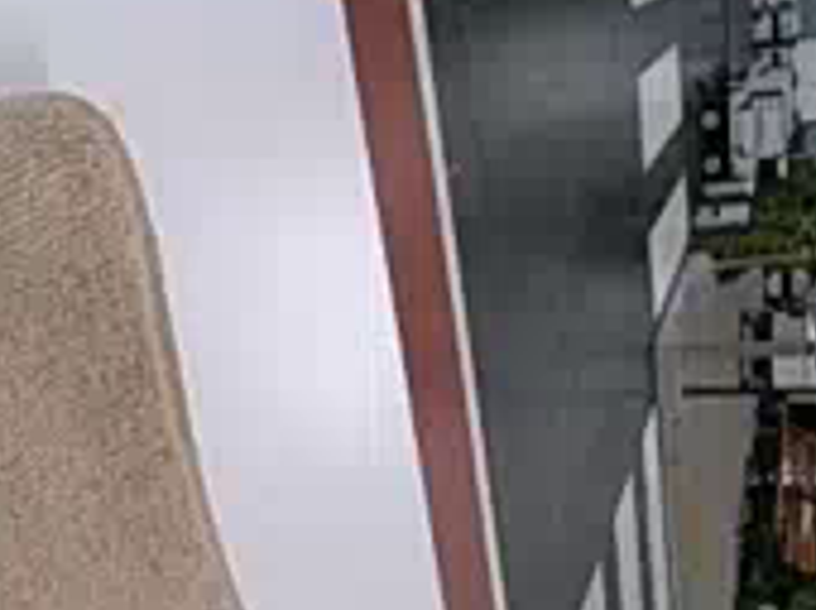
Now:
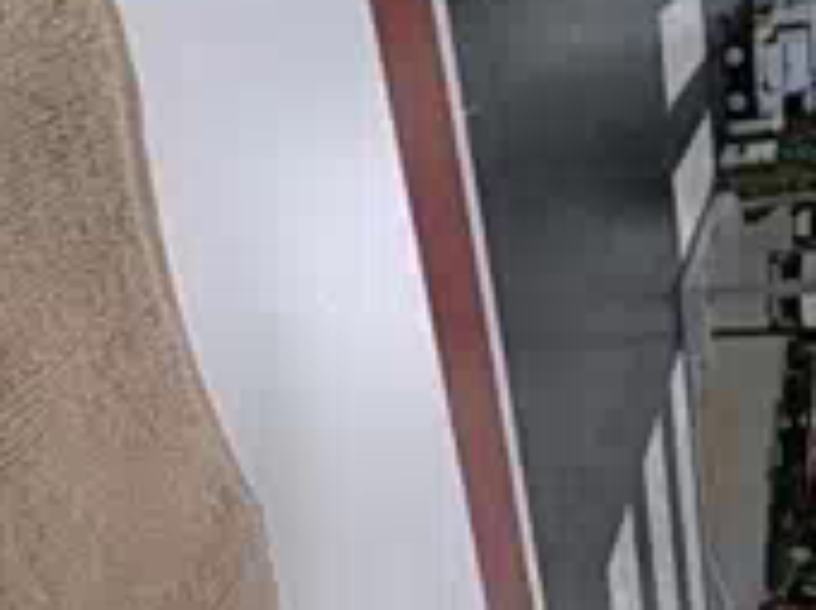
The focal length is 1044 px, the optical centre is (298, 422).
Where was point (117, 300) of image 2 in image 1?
[125, 449]
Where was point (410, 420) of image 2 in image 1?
[395, 524]
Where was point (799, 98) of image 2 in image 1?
[772, 163]
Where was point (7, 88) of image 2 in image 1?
[31, 262]
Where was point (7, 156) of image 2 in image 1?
[28, 324]
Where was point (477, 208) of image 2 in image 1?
[457, 266]
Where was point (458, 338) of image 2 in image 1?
[435, 394]
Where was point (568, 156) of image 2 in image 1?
[547, 215]
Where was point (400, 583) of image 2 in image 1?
out of view
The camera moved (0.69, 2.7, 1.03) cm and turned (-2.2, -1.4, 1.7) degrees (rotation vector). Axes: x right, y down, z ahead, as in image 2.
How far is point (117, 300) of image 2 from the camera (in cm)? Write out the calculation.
Same point in image 1: (125, 449)
Lens distortion: small
With the camera's turn undone = (125, 449) rotated by (2.2, 1.4, -1.7) degrees = (151, 414)
Parallax in y = 414 - 300 = 114 px
Pixels from centre = 414 - 422 = -8 px
Depth = (focal length * move down - pixels from centre * move ahead) / parallax = (1044 * 2.7 - (-8) * 1.03) / 114 = (2818.8 - (-8.24)) / 114 = 2827.04 / 114 = 24.8 cm
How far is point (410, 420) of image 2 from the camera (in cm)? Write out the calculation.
Same point in image 1: (395, 524)
Lens distortion: small
With the camera's turn undone = (395, 524) rotated by (2.2, 1.4, -1.7) degrees = (423, 481)
Parallax in y = 481 - 420 = 61 px
Pixels from centre = 481 - 422 = 59 px
Depth = (focal length * move down - pixels from centre * move ahead) / parallax = (1044 * 2.7 - 59 * 1.03) / 61 = (2818.8 - 60.77) / 61 = 2758.03 / 61 = 45.2 cm
